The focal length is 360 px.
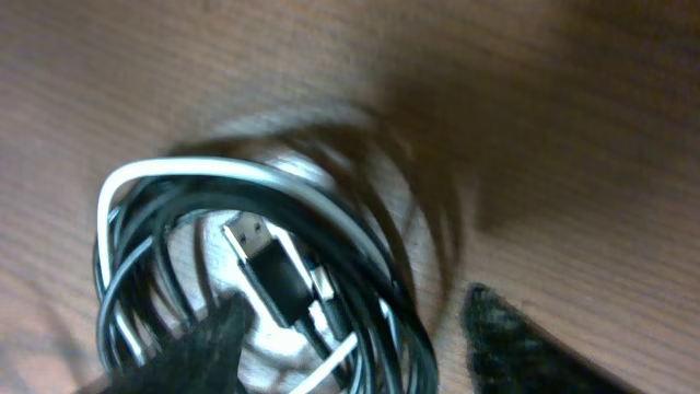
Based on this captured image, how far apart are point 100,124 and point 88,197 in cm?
3.0

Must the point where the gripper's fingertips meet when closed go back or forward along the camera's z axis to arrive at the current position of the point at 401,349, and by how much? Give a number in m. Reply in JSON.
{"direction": "forward", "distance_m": 0.019}

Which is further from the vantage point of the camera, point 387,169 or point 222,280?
point 222,280

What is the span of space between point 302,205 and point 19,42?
4.56 inches

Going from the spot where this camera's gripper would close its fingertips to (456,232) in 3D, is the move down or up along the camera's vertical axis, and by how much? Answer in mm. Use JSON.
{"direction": "up", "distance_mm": 23}

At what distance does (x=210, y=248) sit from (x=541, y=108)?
122 mm

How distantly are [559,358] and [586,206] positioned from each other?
67mm

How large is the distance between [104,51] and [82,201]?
0.058m

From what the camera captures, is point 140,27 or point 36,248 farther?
point 36,248

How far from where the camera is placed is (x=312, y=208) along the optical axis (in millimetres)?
104

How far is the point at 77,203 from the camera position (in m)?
0.137

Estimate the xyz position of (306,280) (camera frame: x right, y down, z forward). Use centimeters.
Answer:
(-1.3, 2.8, 11.6)

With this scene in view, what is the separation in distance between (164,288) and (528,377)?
12.7 cm

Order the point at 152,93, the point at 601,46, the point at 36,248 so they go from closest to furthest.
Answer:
the point at 601,46 → the point at 152,93 → the point at 36,248

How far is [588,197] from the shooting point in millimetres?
108

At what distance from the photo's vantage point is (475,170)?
0.111 metres

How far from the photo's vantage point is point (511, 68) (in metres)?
0.102

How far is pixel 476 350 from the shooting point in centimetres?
9.0

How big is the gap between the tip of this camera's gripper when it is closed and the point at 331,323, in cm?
2.2

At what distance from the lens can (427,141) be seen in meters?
0.111

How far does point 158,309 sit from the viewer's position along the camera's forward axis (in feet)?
0.464

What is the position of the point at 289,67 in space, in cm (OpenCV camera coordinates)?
(-1.8, -4.0, 11.1)

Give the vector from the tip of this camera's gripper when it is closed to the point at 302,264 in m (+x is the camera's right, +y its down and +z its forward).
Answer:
(-0.014, -0.013, 0.020)

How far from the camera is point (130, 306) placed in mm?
134

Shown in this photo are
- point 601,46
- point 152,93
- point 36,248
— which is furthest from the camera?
point 36,248

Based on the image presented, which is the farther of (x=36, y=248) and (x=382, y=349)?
(x=36, y=248)

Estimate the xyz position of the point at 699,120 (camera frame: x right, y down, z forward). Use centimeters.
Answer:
(9.8, -2.1, 9.8)
